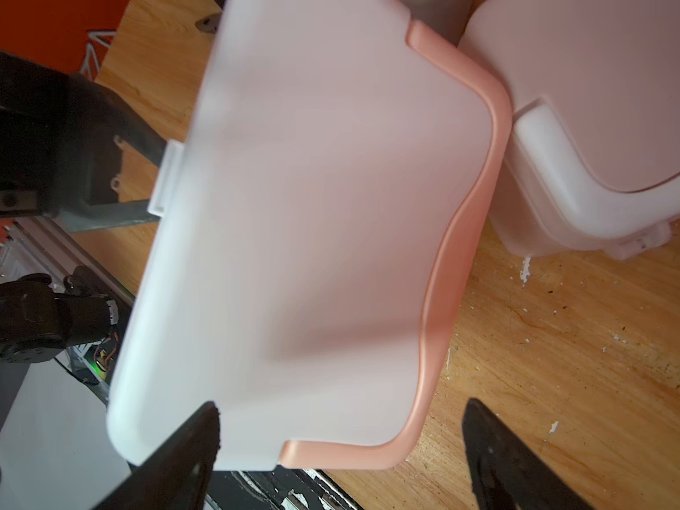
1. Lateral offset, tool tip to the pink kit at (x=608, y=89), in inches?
right 5.3 inches
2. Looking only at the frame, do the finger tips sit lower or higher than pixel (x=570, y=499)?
higher
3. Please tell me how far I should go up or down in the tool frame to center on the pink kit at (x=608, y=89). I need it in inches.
up 3.6 inches
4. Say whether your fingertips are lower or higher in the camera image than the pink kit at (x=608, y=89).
lower
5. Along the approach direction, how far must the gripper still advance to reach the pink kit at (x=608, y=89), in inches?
approximately 4.1 inches
